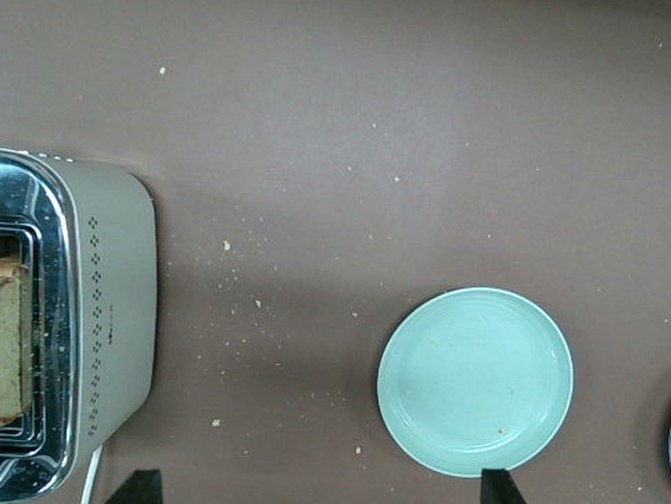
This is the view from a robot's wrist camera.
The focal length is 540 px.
Q1. Which side of the gripper, from the camera's view, would an incorrect description put the toaster on, left or right?
A1. right

Q2. When adding a border on one side to centre the toaster, which side gets the border, right or left?
A2. left

